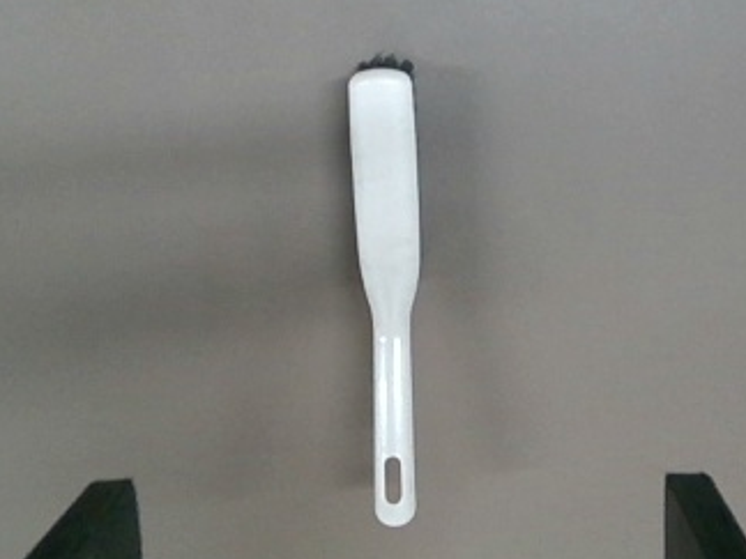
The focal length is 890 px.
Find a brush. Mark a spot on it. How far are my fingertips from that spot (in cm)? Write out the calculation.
Where the fingertips would meet: pixel (403, 491), depth ≈ 16.4 cm
Brush: pixel (385, 233), depth ≈ 55.9 cm
Ahead = object depth - fingertip depth = 55.9 - 16.4 = 39.5 cm
Right of the fingertips ≈ -3.7 cm
Down from the fingertips ≈ -1.8 cm
Distance = √(ahead² + right² + down²) = √(39.5² + (-3.7)² + (-1.8)²) = 39.7 cm
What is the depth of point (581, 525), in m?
0.646
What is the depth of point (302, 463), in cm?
63.4
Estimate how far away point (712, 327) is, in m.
0.627
